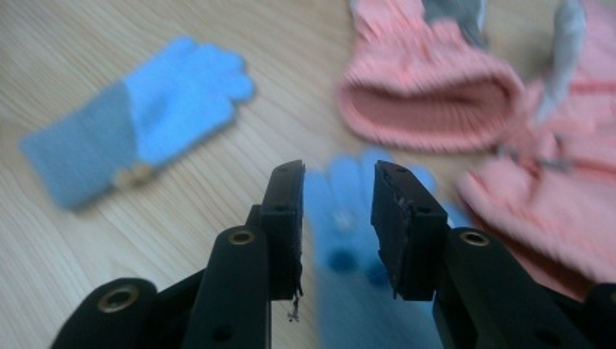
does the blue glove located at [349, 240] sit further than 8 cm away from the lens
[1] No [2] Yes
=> [2] Yes
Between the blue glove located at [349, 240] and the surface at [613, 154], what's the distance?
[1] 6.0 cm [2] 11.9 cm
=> [2] 11.9 cm
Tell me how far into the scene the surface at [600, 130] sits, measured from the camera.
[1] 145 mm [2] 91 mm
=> [1] 145 mm
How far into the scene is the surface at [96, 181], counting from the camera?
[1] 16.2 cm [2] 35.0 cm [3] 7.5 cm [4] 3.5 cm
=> [1] 16.2 cm
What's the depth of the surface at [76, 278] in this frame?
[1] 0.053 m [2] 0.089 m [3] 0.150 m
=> [3] 0.150 m
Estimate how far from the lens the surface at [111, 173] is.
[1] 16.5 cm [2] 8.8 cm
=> [1] 16.5 cm
